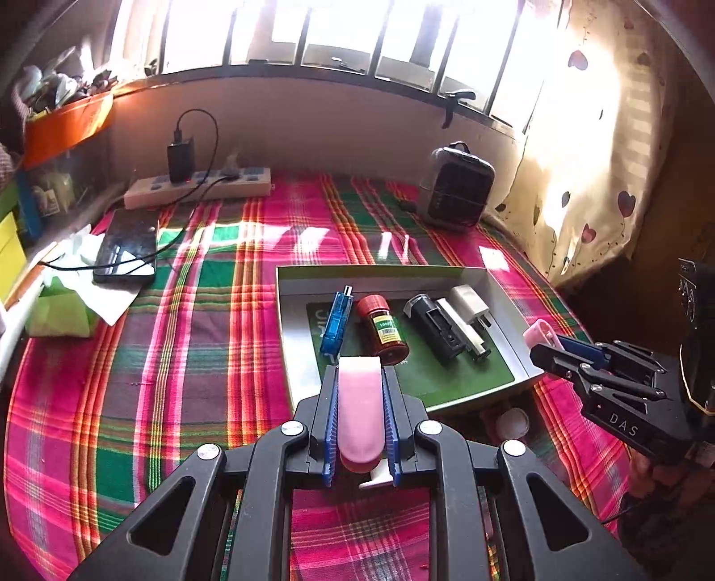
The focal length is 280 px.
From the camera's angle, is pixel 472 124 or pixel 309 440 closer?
pixel 309 440

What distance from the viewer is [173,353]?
18.6 centimetres

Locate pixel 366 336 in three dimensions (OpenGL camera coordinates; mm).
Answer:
(8, -27, -226)

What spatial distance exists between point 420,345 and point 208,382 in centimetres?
18.4

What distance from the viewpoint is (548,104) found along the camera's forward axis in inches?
15.51

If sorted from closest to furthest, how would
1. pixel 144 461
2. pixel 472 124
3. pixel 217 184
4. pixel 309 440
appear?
pixel 309 440 < pixel 144 461 < pixel 217 184 < pixel 472 124

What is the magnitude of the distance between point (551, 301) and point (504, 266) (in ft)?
0.330

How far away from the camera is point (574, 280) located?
0.535 metres

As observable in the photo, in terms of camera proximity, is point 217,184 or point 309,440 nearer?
point 309,440

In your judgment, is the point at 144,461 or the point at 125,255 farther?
the point at 125,255

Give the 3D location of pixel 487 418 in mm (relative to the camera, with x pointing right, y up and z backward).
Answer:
(114, -99, -205)

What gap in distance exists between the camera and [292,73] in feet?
1.174

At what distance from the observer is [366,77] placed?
0.388m

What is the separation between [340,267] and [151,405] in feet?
0.657

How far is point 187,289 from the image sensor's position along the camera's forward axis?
231mm

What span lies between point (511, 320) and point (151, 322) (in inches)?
14.36

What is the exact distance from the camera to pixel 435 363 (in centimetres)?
23.7

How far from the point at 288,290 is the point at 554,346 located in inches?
8.99

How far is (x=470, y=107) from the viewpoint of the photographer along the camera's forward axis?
0.452 m

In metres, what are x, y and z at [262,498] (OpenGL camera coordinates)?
(-0.021, -0.044, -0.048)

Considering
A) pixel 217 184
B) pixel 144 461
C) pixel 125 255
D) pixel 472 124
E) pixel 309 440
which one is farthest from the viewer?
pixel 472 124

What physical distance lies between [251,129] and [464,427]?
55.6 centimetres

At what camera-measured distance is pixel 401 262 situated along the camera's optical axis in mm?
338
